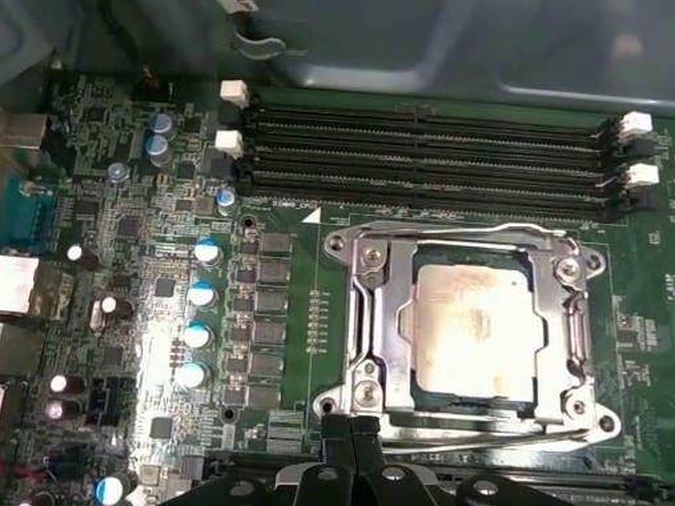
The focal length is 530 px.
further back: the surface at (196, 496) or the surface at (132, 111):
the surface at (132, 111)
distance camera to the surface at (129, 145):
19 centimetres
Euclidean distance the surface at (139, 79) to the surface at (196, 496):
15 centimetres
